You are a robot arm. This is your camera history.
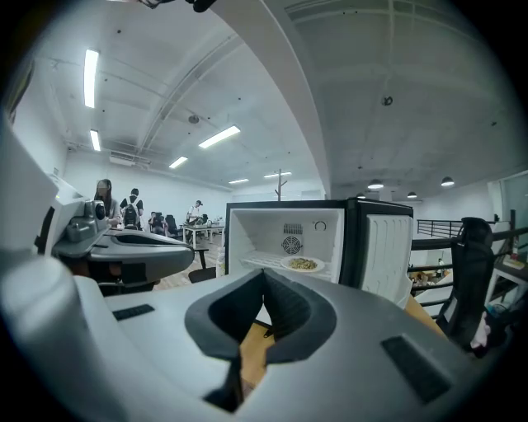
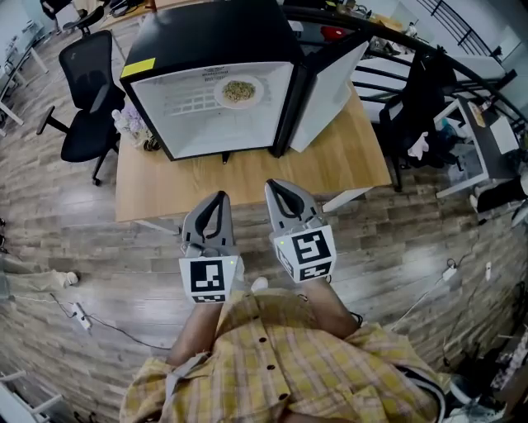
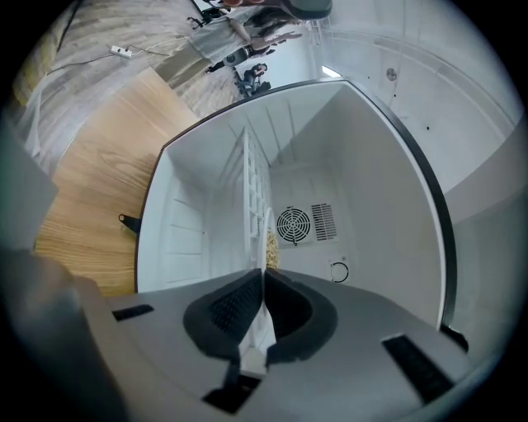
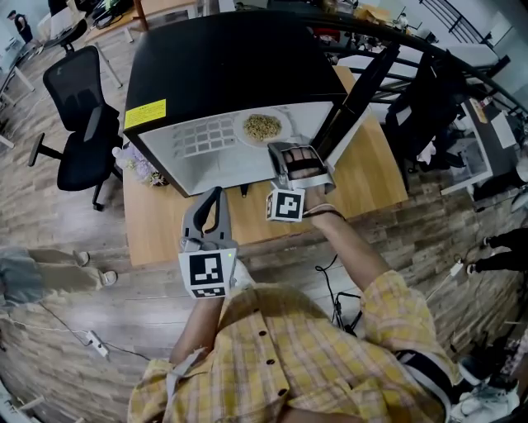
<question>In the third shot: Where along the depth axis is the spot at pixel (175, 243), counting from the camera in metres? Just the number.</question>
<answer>0.24</answer>
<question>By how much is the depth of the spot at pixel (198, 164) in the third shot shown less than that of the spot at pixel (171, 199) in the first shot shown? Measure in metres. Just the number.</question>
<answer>4.49</answer>
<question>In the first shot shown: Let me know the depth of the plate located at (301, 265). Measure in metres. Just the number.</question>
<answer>0.39</answer>
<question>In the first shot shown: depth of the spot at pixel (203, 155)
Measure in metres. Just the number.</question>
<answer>4.20</answer>
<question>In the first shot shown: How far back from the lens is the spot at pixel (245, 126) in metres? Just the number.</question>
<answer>2.90</answer>
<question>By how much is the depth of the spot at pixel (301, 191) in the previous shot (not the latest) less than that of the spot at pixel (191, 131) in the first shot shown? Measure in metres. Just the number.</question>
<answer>2.59</answer>
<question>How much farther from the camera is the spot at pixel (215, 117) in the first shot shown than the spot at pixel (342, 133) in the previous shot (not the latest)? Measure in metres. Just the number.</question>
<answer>2.34</answer>
